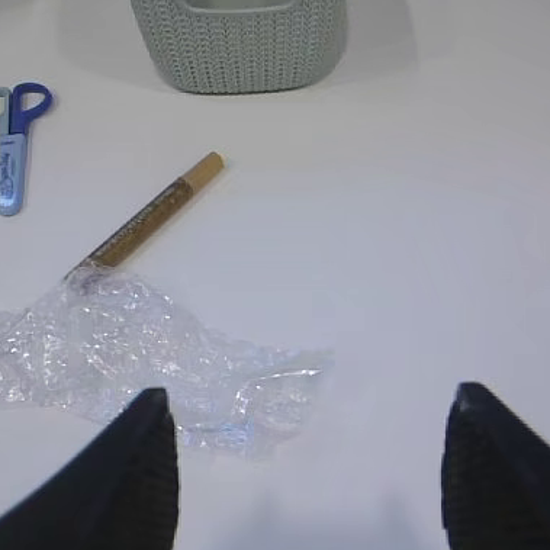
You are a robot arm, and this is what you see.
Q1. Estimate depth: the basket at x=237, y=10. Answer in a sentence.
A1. The depth of the basket is 458mm.

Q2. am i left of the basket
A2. nope

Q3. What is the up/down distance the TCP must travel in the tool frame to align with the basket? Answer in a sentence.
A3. In the wrist view, the vertical jog that puts the tool tip in line with the basket is 28mm up.

